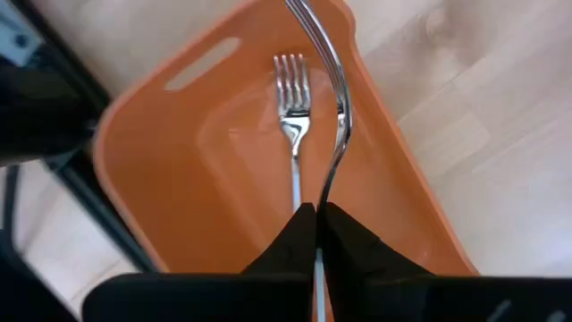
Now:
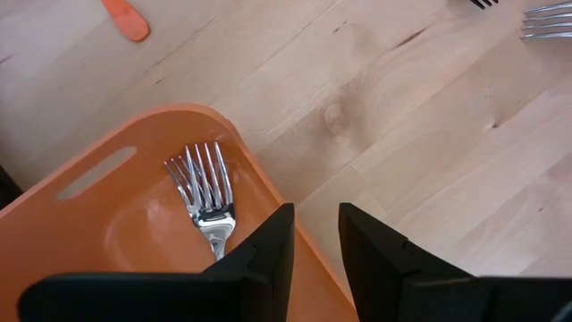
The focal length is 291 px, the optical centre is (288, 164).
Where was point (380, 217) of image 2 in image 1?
[482, 143]
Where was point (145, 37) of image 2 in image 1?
out of view
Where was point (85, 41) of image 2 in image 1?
out of view
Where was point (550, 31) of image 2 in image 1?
out of view
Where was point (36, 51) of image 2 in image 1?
out of view
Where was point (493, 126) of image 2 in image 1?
out of view
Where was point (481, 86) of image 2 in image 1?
out of view
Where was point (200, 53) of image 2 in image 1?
out of view
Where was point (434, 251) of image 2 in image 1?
[545, 182]
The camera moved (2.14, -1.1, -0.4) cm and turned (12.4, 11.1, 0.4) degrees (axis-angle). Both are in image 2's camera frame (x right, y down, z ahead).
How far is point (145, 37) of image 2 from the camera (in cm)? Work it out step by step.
In image 1: out of view, so can't triangulate
Depth ≈ 20.5 cm
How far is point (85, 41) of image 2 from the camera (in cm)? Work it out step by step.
In image 1: out of view, so can't triangulate
Depth ≈ 20.5 cm
